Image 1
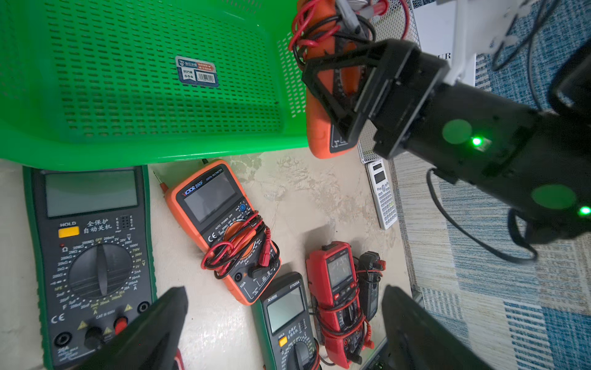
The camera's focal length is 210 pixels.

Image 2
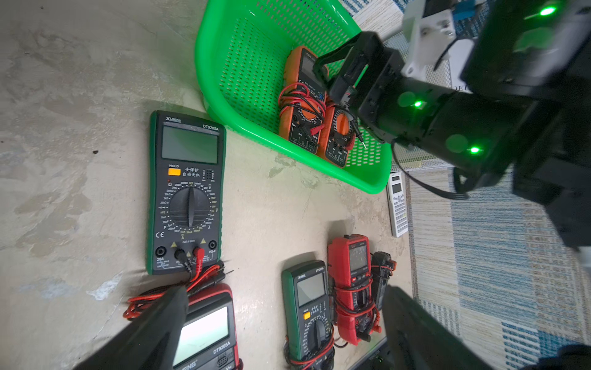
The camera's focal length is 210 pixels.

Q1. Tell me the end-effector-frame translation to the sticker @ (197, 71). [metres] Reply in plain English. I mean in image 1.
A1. 0.120 meters to the left, 0.083 meters up and 0.254 meters forward, relative to the hand.

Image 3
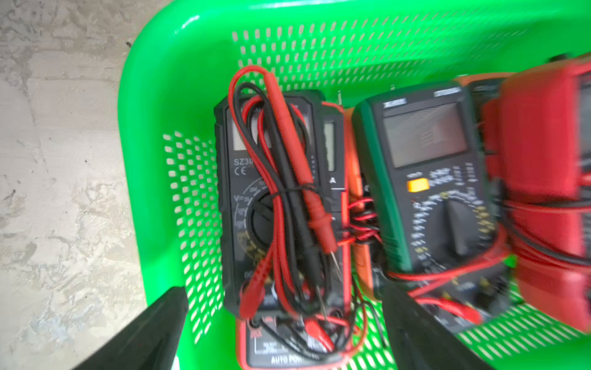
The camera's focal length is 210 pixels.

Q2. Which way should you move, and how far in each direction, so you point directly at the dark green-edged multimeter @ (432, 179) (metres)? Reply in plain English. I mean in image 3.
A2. 0.100 meters to the right and 0.024 meters up in the end effector's frame.

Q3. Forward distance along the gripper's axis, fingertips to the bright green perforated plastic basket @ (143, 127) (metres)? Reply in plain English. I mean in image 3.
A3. 0.046 meters ahead.

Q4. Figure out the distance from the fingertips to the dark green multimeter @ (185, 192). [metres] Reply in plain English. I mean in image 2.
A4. Around 0.183 meters, I'd say.

